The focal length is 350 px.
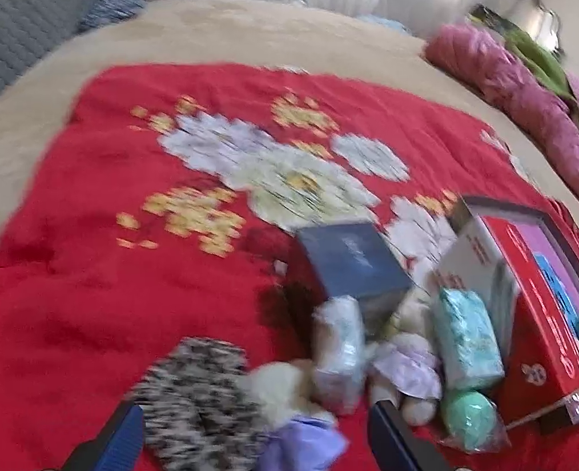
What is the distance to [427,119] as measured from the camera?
0.631m

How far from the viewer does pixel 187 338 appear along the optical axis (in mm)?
233

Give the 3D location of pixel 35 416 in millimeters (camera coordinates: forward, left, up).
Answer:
(169, 175, -114)

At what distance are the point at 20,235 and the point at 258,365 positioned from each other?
259 mm

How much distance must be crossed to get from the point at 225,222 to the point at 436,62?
3.908 ft

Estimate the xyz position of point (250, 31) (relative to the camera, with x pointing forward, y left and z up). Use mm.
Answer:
(919, 98, 618)

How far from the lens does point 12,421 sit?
0.525 feet

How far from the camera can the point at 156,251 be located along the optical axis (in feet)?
0.947

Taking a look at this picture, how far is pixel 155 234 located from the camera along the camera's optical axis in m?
0.304

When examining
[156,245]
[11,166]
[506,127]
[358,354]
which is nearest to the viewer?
[358,354]

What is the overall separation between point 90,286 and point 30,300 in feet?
0.178

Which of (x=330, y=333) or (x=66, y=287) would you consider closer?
(x=330, y=333)

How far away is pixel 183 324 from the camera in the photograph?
246 millimetres

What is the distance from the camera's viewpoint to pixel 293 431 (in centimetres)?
17.5

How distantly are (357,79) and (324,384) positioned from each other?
725 millimetres

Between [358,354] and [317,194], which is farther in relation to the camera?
[317,194]

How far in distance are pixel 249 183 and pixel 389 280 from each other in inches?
8.06

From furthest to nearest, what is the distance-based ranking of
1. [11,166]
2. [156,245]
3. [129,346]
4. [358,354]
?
[11,166]
[156,245]
[129,346]
[358,354]

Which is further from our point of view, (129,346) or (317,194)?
(317,194)

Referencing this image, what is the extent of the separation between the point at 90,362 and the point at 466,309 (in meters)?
0.286

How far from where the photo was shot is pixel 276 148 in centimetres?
44.9

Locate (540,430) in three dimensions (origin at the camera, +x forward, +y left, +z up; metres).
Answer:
(0.248, -0.264, -0.175)

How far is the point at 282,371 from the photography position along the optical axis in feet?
0.721
